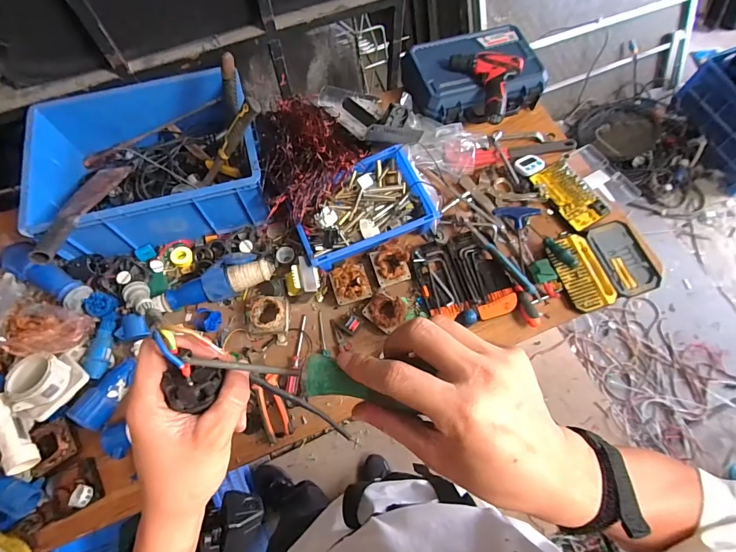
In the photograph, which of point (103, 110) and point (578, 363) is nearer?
point (103, 110)

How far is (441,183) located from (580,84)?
156.7cm

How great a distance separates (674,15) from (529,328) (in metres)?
2.243

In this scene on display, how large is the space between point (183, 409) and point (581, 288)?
924mm

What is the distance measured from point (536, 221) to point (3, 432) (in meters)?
1.230

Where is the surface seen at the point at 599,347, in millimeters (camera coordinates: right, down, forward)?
(1003, 309, 1675)

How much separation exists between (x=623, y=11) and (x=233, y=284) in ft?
7.667

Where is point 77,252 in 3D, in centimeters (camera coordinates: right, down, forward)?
(-66.0, -5.4, 87.7)

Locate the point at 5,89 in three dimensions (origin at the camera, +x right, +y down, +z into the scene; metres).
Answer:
(-0.861, -0.443, 0.917)

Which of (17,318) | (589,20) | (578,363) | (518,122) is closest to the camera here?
(17,318)

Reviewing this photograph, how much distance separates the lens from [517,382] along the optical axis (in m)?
0.211

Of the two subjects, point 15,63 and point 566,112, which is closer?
point 15,63

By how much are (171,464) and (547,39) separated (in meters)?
2.269

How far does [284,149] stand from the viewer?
0.831m

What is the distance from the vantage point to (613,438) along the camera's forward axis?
4.958ft

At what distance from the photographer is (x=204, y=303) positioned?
34.81 inches

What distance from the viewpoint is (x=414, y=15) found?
2008mm

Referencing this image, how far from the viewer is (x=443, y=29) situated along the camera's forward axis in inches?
73.73

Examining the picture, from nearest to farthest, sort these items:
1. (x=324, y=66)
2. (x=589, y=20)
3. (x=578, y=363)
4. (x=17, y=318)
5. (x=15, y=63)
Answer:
(x=17, y=318) → (x=15, y=63) → (x=324, y=66) → (x=578, y=363) → (x=589, y=20)

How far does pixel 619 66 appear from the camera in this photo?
209.6cm

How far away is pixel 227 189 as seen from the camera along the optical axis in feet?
2.692

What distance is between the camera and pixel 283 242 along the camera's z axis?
95.8cm

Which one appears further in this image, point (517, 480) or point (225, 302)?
point (225, 302)
